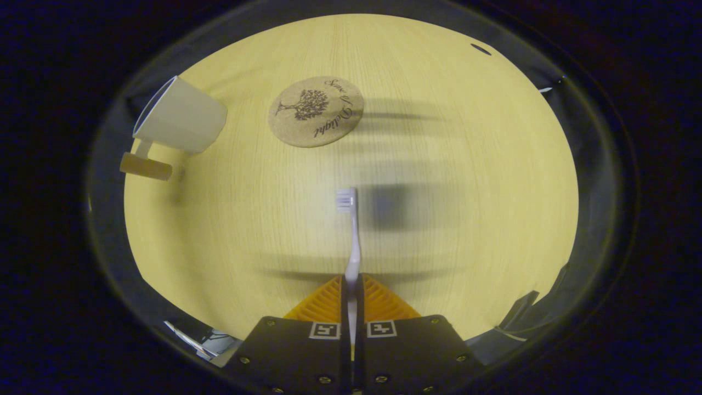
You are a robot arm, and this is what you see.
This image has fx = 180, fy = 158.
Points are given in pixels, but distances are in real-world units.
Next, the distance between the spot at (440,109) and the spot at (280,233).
About 19.8 cm, straight-line.
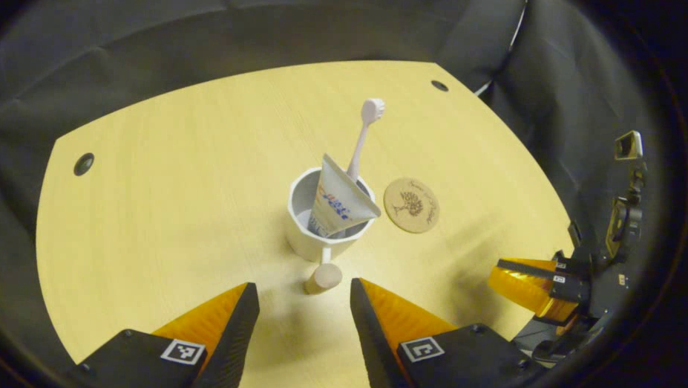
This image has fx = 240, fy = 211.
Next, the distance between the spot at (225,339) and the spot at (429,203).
About 38.1 cm, straight-line.
